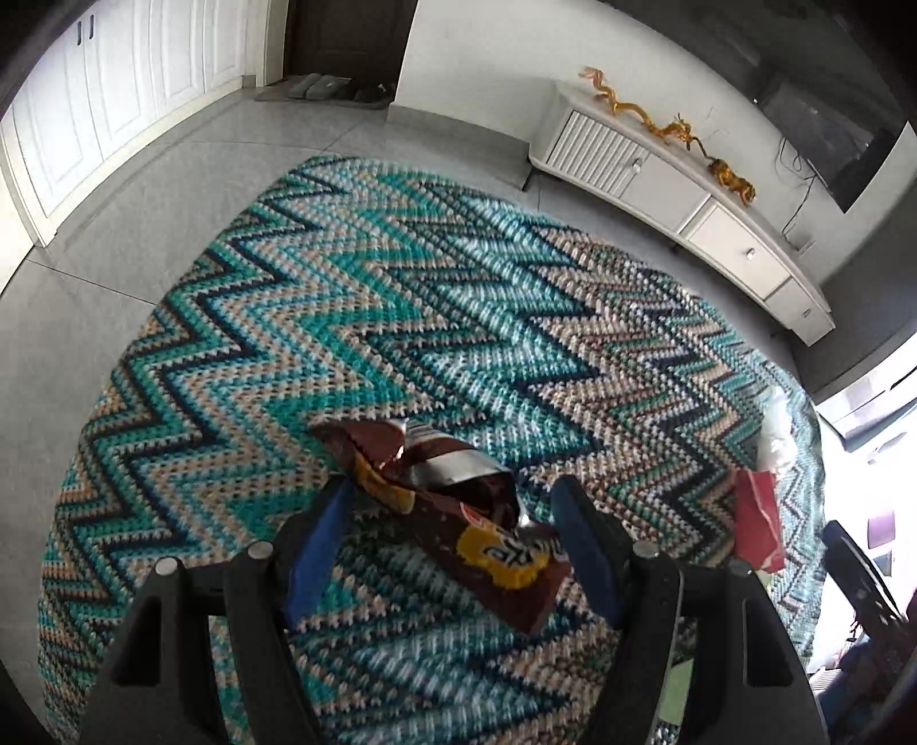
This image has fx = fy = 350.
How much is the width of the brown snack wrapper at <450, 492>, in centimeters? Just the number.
3.6
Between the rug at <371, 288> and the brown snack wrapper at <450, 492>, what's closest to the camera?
brown snack wrapper
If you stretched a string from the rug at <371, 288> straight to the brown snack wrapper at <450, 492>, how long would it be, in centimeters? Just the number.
10.9
